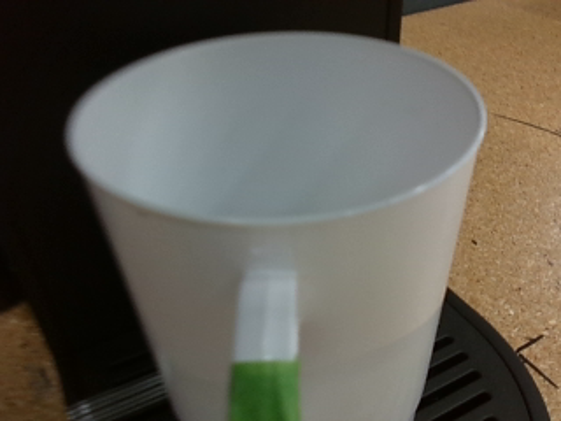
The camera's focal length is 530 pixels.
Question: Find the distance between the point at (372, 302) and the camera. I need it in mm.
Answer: The point at (372, 302) sits about 88 mm away.

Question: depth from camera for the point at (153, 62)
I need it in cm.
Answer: The depth is 12 cm.

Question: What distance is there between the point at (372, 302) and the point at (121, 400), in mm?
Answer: I get 91 mm.

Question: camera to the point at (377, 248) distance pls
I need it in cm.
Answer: Roughly 8 cm.

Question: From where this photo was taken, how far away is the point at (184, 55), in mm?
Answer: Estimated at 119 mm.

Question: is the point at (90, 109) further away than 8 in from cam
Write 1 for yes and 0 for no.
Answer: 0

